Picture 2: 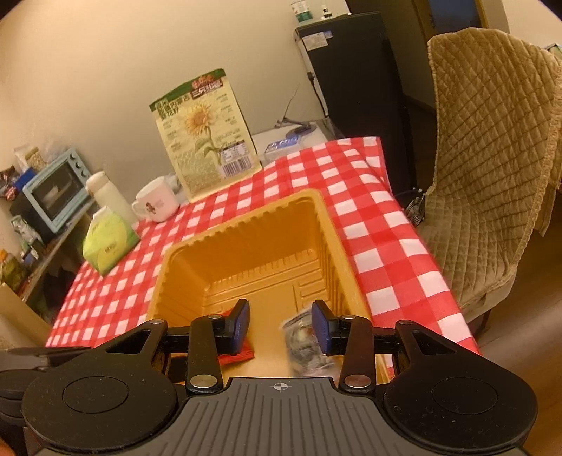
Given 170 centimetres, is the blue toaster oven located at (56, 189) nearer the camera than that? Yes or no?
Yes
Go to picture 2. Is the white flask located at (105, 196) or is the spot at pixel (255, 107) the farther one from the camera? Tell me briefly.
It would be the spot at pixel (255, 107).
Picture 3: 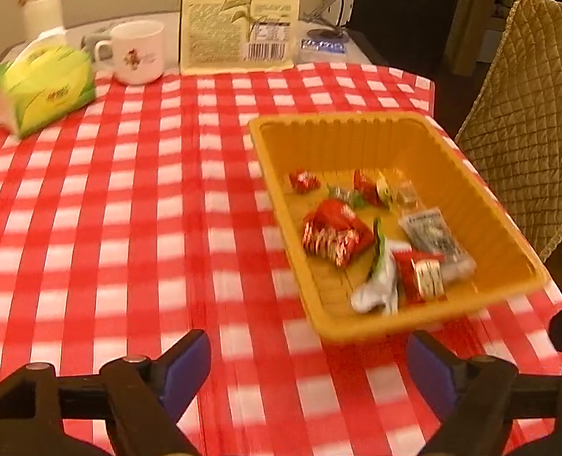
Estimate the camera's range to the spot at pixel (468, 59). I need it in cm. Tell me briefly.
Somewhere near 268.4 centimetres.
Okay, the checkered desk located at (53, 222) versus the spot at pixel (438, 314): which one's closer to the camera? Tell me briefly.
I'd say the spot at pixel (438, 314).
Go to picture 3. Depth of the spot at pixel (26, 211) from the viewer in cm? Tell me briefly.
43.1 centimetres.
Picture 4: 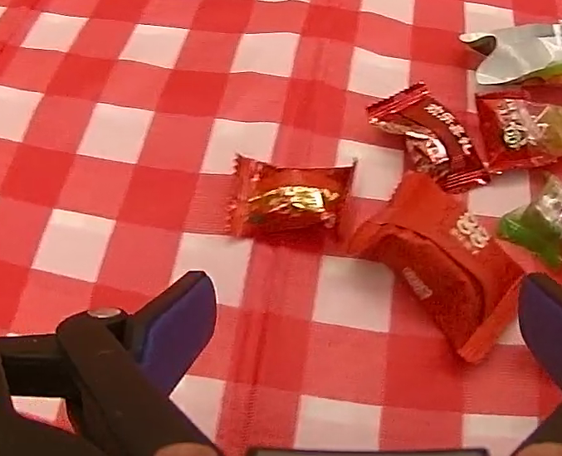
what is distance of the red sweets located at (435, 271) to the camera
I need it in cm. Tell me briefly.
Somewhere near 21.1 centimetres.
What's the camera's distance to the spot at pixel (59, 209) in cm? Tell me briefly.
24.5 centimetres.
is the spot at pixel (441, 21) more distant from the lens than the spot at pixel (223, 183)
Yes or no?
Yes
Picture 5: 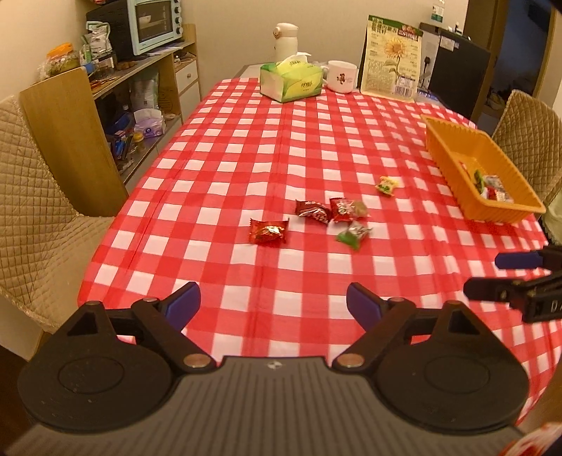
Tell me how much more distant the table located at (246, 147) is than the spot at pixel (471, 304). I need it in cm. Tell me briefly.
The gap is 20.6 centimetres.
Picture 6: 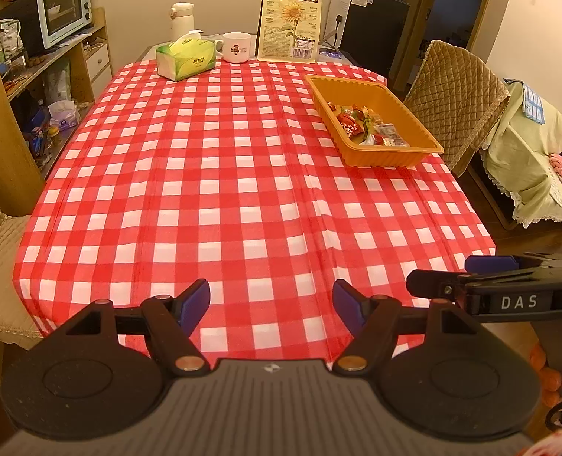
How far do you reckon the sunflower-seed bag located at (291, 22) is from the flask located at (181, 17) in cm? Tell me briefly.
33.6 centimetres
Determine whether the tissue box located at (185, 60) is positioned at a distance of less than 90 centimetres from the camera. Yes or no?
Yes
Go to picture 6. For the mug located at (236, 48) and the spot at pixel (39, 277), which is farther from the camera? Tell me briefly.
I think the mug located at (236, 48).
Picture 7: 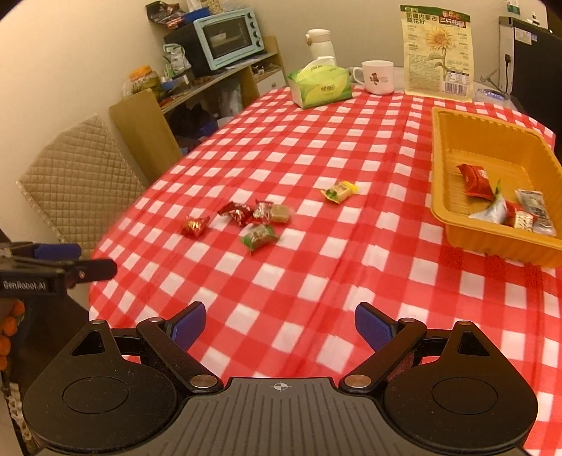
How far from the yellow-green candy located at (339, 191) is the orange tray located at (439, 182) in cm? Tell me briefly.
Roughly 13.5 centimetres in a straight line.
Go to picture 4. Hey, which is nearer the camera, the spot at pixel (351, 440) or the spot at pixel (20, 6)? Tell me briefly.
The spot at pixel (351, 440) is closer.
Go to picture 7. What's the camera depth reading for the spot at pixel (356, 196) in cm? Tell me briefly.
33.6 centimetres.
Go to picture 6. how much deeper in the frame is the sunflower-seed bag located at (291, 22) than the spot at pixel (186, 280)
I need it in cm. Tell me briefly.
37.2 centimetres.
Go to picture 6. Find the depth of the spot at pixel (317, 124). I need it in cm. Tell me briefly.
It's about 54.4 centimetres away.
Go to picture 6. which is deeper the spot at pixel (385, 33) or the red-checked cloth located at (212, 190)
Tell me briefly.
That would be the spot at pixel (385, 33).
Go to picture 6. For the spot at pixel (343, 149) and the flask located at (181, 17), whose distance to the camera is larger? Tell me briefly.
The more distant is the flask located at (181, 17).
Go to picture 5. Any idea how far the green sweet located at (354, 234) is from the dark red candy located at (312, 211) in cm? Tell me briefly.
Straight line: 6.1 centimetres.
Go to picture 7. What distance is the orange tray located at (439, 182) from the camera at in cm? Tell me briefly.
Depth: 22.9 centimetres.
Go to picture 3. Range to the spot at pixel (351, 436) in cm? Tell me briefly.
29.6 centimetres, roughly.
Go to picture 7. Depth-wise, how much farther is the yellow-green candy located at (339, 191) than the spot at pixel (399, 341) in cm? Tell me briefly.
My estimate is 25.9 centimetres.
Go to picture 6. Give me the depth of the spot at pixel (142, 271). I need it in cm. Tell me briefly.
About 30.4 centimetres.
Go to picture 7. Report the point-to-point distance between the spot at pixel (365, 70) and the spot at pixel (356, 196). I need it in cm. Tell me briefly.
Close to 44.5 centimetres.
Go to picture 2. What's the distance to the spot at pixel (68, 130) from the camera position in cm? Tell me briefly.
That's 102.4 centimetres.
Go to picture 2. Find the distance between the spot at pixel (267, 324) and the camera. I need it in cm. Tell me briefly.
Close to 27.3 centimetres.
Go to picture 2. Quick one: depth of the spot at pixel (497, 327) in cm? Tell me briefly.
Its depth is about 72.4 centimetres.
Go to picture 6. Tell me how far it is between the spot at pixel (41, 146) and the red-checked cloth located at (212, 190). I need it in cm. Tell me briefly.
Approximately 89.6 centimetres.
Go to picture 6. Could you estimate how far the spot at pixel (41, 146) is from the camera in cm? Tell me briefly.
Estimated at 71.8 centimetres.
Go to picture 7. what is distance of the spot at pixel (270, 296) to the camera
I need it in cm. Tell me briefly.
It's about 26.8 centimetres away.
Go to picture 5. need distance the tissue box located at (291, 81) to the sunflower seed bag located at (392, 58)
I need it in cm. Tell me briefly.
The distance is about 36.7 centimetres.
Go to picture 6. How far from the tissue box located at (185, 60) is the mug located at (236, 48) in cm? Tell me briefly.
Straight line: 17.0 centimetres.
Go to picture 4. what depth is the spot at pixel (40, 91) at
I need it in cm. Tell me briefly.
Maybe 27.5 centimetres.
